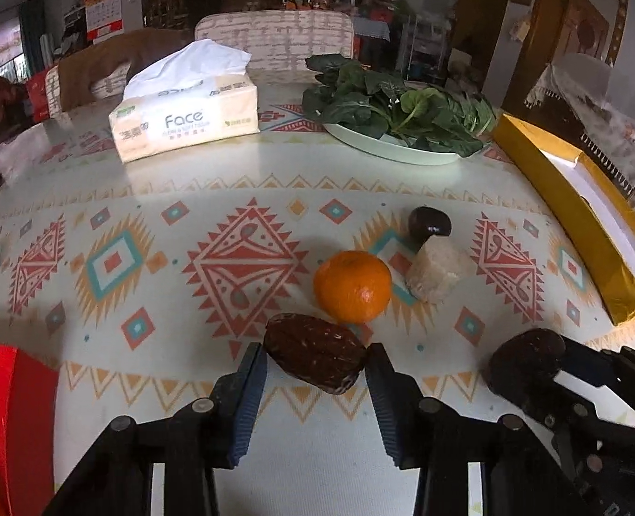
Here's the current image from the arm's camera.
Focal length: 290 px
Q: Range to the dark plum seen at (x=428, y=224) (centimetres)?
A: about 16.5 centimetres
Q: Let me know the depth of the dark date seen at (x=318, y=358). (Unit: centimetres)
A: about 10.5 centimetres
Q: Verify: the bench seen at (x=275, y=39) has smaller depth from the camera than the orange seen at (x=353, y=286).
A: no
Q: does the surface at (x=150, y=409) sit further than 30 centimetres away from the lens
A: no
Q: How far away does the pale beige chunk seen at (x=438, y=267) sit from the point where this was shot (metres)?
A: about 0.130 metres
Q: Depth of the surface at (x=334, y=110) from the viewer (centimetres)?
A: about 23.1 centimetres
